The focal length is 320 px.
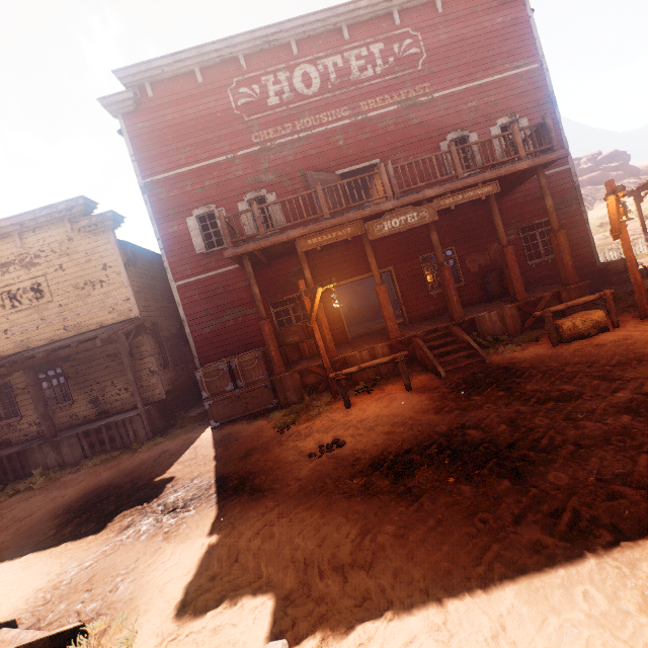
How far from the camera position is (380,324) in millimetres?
15781

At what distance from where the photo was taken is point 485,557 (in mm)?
2721

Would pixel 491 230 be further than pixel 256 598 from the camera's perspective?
Yes

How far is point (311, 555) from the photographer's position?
3352 mm

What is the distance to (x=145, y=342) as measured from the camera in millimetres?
12188

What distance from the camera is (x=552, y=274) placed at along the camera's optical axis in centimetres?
1261

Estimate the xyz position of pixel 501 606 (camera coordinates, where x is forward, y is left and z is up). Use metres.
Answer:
(2.31, -1.27, -2.02)

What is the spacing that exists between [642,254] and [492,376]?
21.2 m

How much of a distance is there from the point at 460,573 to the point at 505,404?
3.51 m

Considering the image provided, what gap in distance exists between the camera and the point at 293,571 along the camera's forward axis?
3.22m

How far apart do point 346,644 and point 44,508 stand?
8.20m

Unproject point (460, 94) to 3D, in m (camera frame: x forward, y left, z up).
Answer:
(12.33, -5.18, 8.73)

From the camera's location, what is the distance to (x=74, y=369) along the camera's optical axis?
12.2 metres

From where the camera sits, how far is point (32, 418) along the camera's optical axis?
12195 mm

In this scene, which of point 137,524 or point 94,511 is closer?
point 137,524

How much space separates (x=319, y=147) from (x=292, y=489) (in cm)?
1181

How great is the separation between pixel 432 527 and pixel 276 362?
695 cm

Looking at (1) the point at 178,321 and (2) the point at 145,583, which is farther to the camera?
(1) the point at 178,321

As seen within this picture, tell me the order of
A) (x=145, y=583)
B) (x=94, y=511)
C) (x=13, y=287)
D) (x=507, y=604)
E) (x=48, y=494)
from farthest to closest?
1. (x=13, y=287)
2. (x=48, y=494)
3. (x=94, y=511)
4. (x=145, y=583)
5. (x=507, y=604)

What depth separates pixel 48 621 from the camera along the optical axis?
3588 millimetres

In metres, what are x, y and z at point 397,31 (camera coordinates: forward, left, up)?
(12.21, -2.77, 11.01)

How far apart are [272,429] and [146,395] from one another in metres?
7.03

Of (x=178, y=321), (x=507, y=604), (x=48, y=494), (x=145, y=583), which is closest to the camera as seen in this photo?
(x=507, y=604)
